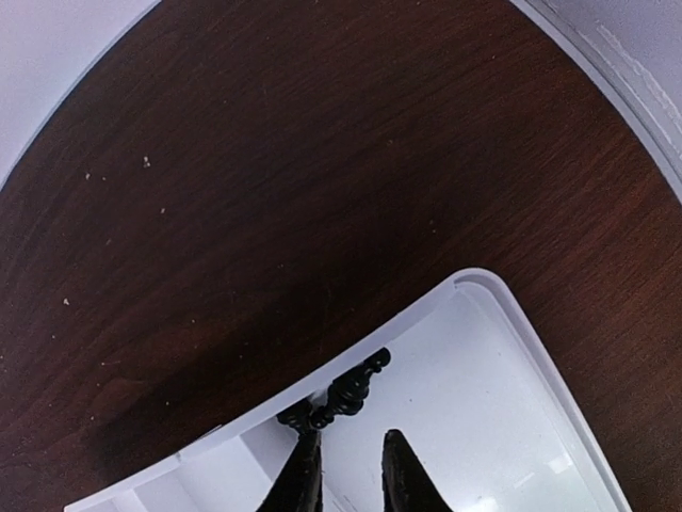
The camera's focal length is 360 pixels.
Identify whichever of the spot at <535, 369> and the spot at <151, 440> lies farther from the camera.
the spot at <151, 440>
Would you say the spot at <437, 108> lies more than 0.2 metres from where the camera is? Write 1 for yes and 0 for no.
0
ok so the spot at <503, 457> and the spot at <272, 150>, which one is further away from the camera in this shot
the spot at <272, 150>
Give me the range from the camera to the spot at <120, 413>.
around 0.174 metres
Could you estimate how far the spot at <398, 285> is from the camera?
around 0.149 metres
